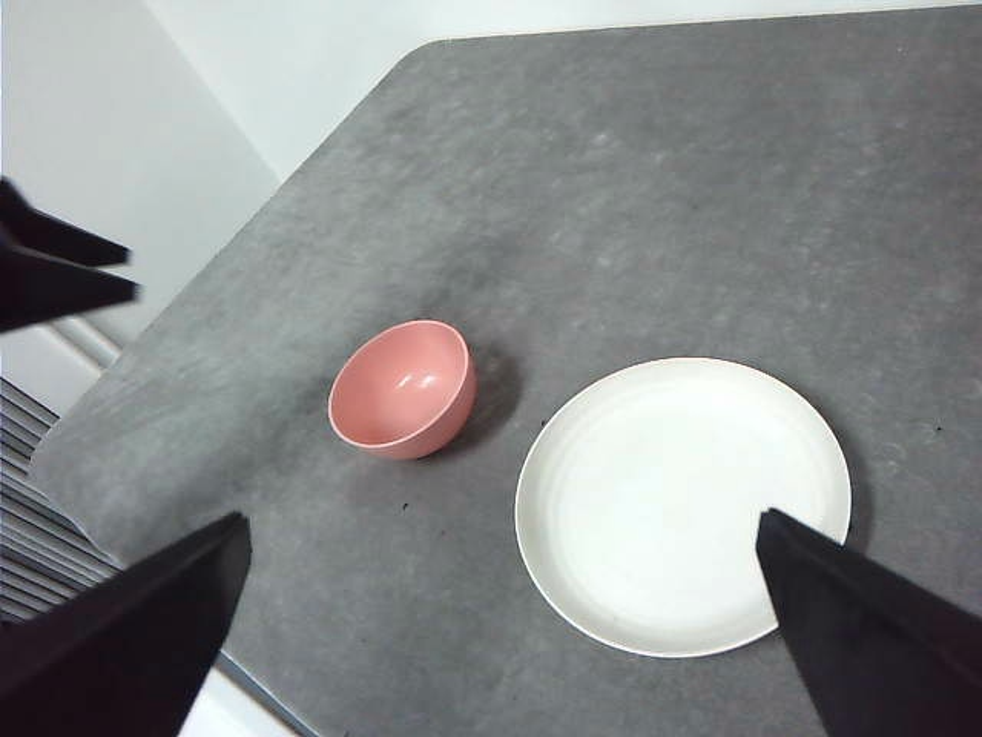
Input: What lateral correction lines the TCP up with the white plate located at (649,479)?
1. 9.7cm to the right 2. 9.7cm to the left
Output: 1.
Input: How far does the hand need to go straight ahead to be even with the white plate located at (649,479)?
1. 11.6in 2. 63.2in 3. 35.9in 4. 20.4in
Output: 1.
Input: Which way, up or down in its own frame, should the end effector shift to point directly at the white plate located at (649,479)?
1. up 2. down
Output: 2.
